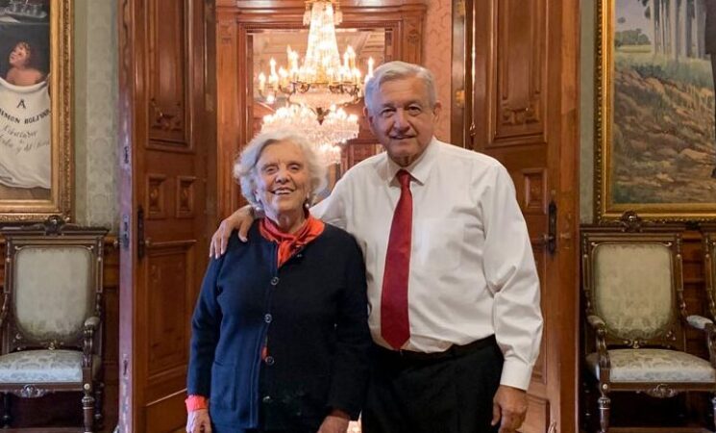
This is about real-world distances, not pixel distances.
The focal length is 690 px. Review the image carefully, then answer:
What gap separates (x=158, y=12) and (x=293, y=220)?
194 centimetres

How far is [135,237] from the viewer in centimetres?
304

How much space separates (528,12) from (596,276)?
1421mm

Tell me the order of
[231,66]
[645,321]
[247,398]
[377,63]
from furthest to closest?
[377,63]
[231,66]
[645,321]
[247,398]

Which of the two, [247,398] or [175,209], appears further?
[175,209]

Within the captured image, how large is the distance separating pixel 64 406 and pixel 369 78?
288 centimetres

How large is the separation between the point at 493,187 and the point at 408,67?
37 centimetres

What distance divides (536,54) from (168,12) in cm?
176

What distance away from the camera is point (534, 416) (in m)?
3.26

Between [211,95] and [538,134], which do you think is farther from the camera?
[211,95]

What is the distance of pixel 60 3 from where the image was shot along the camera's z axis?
3783 mm

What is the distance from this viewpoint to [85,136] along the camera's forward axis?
12.6ft

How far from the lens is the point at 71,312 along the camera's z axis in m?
3.62

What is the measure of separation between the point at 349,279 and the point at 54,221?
2.51m

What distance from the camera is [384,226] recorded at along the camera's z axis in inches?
71.9

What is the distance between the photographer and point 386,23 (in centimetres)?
722

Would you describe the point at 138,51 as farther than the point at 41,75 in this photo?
No

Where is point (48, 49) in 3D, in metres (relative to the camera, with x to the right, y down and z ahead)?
(-1.70, -0.92, 3.81)

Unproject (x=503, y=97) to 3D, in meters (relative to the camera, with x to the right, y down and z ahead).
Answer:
(0.71, -0.58, 3.39)

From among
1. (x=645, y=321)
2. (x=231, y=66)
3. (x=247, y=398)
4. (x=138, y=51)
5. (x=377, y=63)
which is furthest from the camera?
(x=377, y=63)

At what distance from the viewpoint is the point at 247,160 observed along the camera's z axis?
70.9 inches

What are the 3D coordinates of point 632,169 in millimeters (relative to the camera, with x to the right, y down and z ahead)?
(1534, -260, 3863)

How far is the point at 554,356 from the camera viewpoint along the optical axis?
10.2ft
